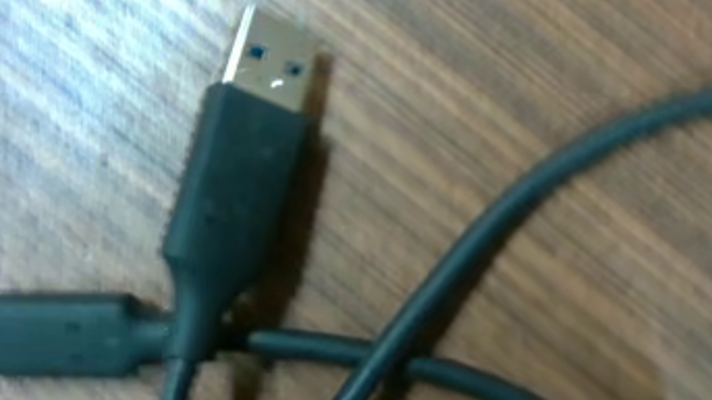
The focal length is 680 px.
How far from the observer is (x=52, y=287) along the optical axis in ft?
0.34

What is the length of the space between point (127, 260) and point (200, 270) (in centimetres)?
1.5

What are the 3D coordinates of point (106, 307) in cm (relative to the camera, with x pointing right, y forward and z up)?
(-3.5, 10.0, -1.5)

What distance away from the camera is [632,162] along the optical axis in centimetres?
9.9

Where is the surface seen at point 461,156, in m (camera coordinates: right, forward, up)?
(0.016, 0.101, 0.007)

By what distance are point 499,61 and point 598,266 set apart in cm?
3.5

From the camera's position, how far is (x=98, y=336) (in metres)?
0.10

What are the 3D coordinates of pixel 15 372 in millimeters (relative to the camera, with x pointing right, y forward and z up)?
(-48, 101, -25)

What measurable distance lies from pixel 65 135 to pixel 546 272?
0.247 feet

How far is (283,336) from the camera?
98 millimetres

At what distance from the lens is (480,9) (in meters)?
0.10

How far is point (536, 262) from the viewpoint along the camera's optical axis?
0.10 metres

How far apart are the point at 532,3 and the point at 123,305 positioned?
76mm

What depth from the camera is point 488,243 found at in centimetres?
9.8

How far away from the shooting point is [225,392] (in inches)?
3.97

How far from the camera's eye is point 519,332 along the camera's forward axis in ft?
0.32

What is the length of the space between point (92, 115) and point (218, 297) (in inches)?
1.38
